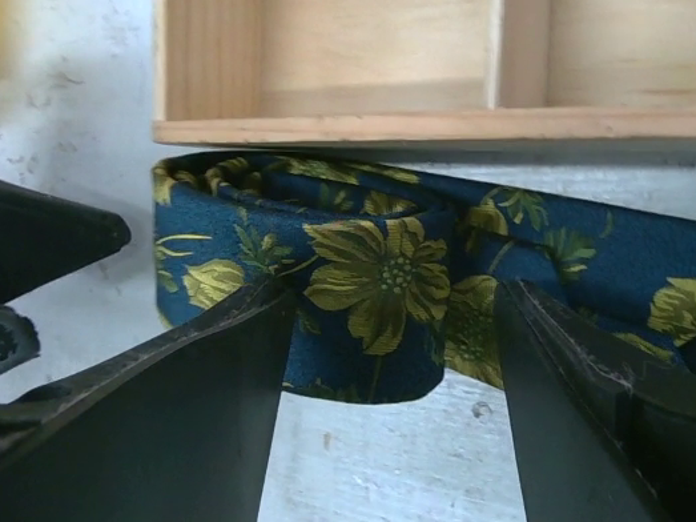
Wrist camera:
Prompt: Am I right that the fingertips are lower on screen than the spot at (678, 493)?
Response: no

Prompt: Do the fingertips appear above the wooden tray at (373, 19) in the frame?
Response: no

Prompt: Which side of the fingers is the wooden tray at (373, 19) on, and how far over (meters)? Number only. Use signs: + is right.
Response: -0.007

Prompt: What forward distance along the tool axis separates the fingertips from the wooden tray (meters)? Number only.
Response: 0.097

